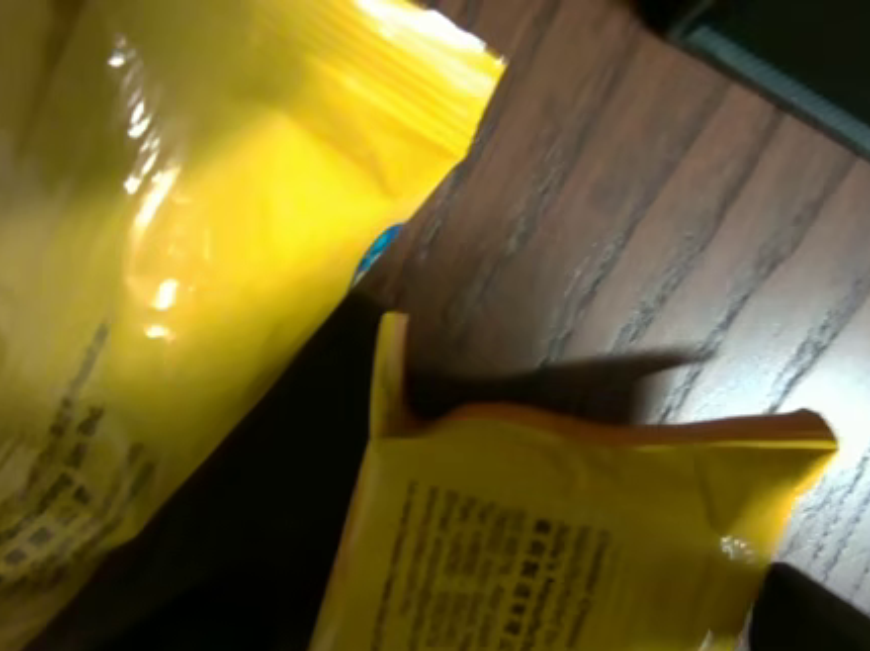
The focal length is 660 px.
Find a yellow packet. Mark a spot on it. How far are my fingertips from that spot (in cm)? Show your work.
Where the fingertips would meet: at (497, 597), depth ≈ 9.5 cm
Yellow packet: at (555, 552), depth ≈ 7.2 cm
Ahead = object depth - fingertip depth = 7.2 - 9.5 = -2.3 cm
Right of the fingertips ≈ 0.7 cm
Down from the fingertips ≈ -1.3 cm
Total distance = sqrt(ahead^2 + right^2 + down^2) = sqrt((-2.3)^2 + 0.7^2 + (-1.3)^2) = 2.7 cm
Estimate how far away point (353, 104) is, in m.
0.072
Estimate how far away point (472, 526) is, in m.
0.071
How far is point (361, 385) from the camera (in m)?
0.095
